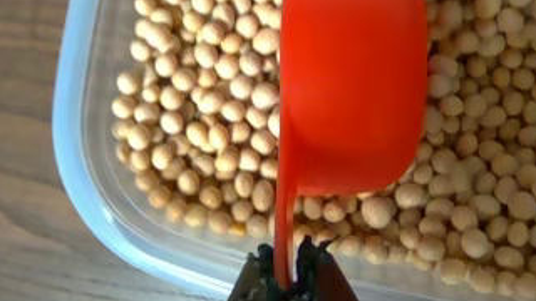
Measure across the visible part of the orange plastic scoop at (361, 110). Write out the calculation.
Physical size ≈ 2.8 cm
Endpoints: (280, 108), (422, 112)
Size in pixels = √((422 - 280)² + (112 - 108)²) = 142 px
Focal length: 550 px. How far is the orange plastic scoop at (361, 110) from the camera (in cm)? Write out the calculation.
Distance from the camera = focal length × physical size / size in pixels = 550 × 2.8 / 142 = 10.8 cm
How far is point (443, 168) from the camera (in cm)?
14.2
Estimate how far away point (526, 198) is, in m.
0.14
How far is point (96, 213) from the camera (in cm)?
13.5
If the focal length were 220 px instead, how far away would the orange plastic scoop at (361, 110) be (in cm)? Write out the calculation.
Distance from the camera = focal length × physical size / size in pixels = 220 × 2.8 / 142 = 4.3 cm
